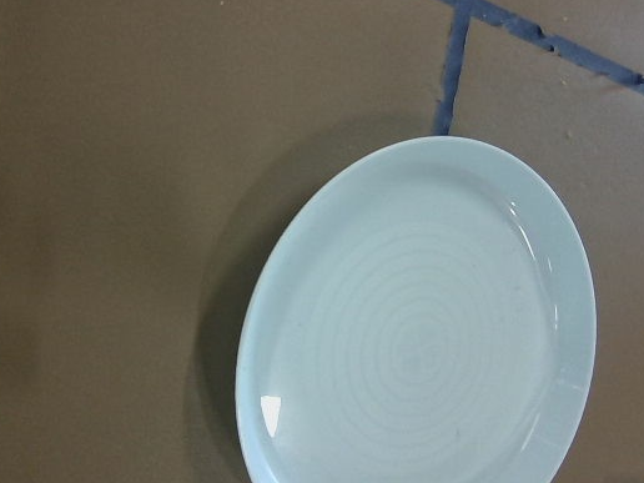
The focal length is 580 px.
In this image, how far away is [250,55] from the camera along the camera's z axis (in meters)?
0.219

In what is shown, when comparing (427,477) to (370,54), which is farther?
(427,477)

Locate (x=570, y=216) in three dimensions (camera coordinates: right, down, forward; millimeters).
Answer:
(130, -13, 309)

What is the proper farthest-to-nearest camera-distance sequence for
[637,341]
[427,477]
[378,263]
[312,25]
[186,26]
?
[637,341], [427,477], [378,263], [312,25], [186,26]

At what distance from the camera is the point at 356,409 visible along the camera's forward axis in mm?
251

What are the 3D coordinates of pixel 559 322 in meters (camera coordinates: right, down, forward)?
(0.120, 0.041, 0.300)

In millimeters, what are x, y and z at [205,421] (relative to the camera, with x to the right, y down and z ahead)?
(-45, 69, 222)

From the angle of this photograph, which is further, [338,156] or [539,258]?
[539,258]

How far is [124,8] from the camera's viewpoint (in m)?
0.197

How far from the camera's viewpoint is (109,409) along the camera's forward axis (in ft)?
0.672

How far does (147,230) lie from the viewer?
20.6 cm

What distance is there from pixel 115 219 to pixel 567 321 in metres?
0.224

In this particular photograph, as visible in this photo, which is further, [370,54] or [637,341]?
[637,341]

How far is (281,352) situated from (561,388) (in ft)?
0.510

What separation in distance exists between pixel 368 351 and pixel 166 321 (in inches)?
3.49

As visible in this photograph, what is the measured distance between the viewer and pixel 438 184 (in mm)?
259

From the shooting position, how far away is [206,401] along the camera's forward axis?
0.221 meters

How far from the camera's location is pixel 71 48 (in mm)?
190

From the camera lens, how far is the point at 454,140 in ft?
0.806

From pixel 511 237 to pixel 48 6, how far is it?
0.721 ft

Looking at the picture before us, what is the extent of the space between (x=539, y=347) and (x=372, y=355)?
3.95 inches

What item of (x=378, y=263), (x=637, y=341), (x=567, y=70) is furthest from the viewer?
(x=637, y=341)

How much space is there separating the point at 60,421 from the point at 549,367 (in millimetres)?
230
